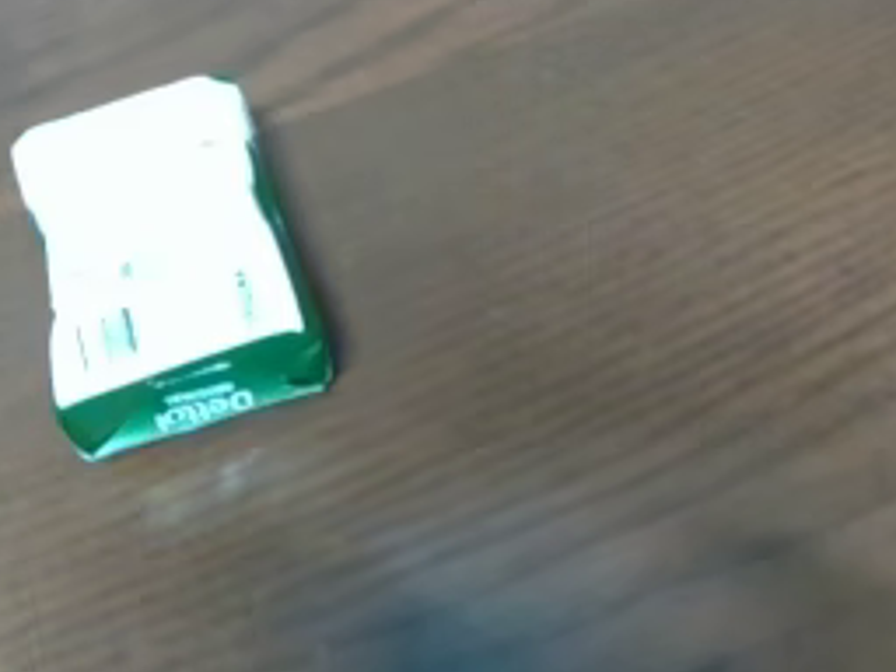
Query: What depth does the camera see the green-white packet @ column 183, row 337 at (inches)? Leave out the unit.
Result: 9.2
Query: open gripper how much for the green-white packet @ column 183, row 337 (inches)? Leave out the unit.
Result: 2.0
